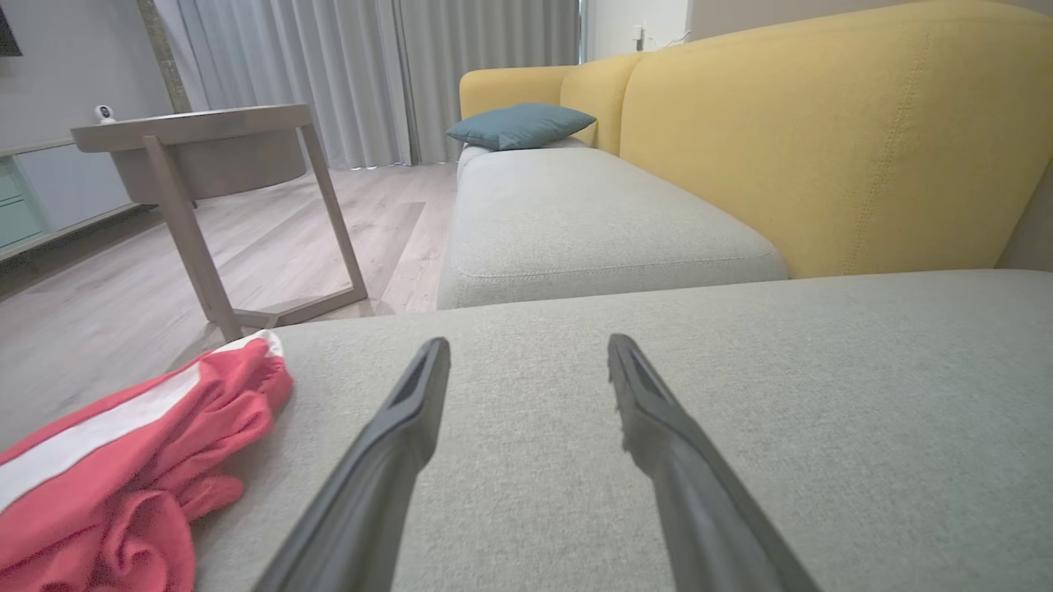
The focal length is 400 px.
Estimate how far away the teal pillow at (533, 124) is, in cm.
174.0
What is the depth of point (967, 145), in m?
0.49
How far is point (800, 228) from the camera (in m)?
0.65
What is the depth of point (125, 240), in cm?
197.1
